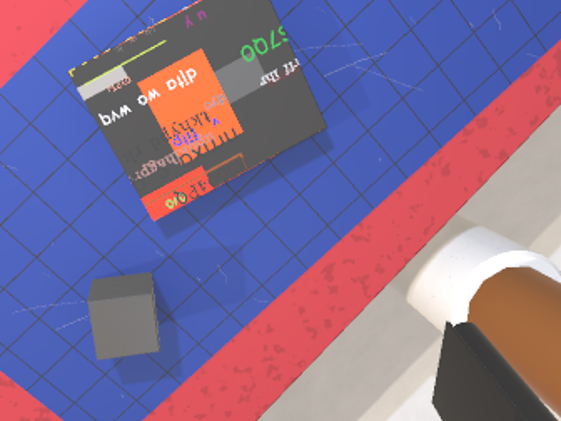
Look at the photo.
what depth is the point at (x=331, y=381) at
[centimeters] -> 95.8 centimeters
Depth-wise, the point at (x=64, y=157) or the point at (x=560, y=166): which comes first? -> the point at (x=64, y=157)
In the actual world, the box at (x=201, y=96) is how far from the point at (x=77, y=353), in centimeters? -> 19.8 centimeters
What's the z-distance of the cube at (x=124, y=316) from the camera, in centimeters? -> 35.7 centimeters
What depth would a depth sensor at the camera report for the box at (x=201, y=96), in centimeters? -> 35.3 centimeters
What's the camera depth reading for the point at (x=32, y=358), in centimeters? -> 39.0 centimeters
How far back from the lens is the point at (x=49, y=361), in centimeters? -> 39.4 centimeters
